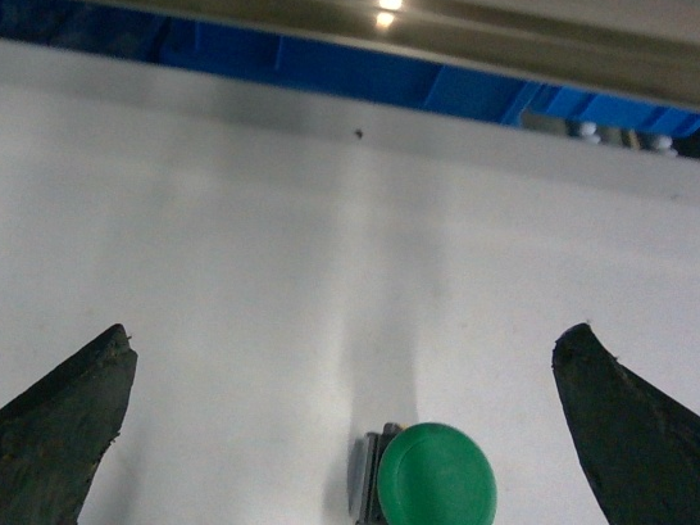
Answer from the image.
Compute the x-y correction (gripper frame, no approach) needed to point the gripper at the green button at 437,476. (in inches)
right 1.3 in, then down 3.1 in
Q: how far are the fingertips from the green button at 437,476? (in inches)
~3.5 in
